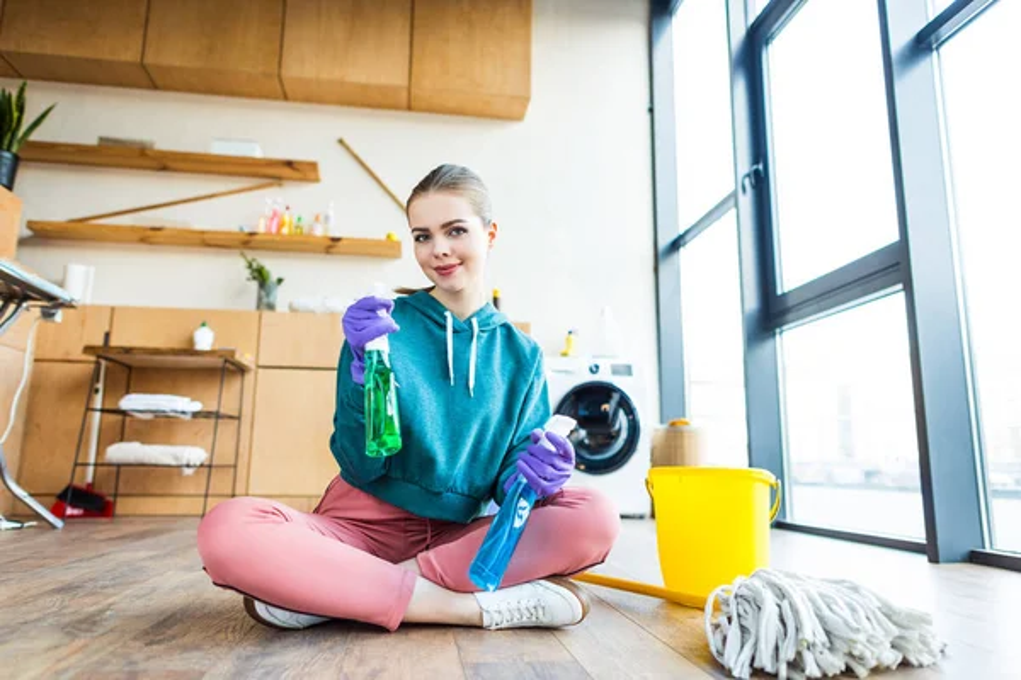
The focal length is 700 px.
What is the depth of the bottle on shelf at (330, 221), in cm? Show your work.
Edges: (329, 201), (331, 236)
Physical size ≈ 19.3 cm
Size in the image = √((331 - 329)² + (236 - 201)²) = 35 px
Depth = focal length × physical size / size in the image = 700 × 19.3 / 35 = 386.0 cm
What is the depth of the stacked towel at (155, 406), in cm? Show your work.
Edges: (117, 405), (202, 406)
Physical size ≈ 36.0 cm
Size in the image = √((202 - 117)² + (406 - 405)²) = 85 px
Depth = focal length × physical size / size in the image = 700 × 36.0 / 85 = 296.5 cm
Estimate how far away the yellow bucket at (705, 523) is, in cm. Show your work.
Edges: (647, 489), (780, 489)
Physical size ≈ 25.2 cm
Size in the image = 780 - 647 = 133 px
Depth = focal length × physical size / size in the image = 700 × 25.2 / 133 = 132.6 cm
